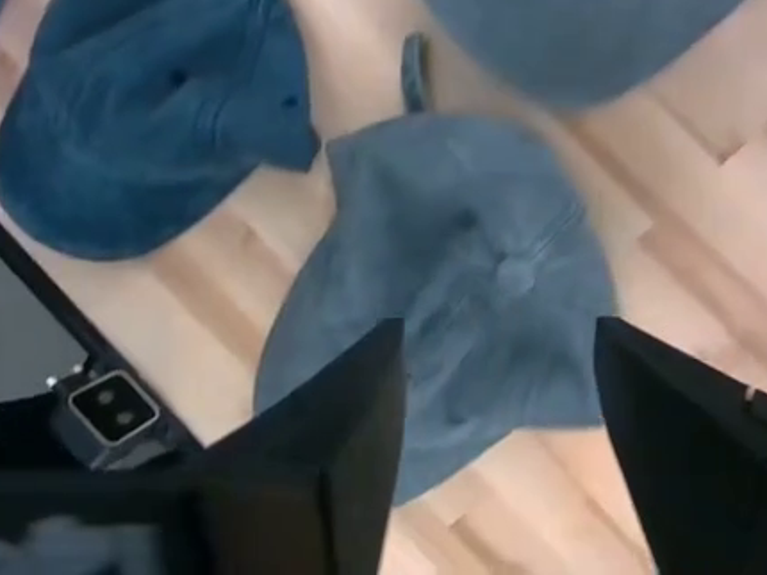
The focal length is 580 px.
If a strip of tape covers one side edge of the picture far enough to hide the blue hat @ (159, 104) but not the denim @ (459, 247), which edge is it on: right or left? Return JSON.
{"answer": "left"}

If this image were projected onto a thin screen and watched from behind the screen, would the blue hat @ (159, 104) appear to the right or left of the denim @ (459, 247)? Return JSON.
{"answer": "right"}

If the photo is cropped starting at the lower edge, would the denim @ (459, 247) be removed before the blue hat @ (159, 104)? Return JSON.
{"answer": "yes"}

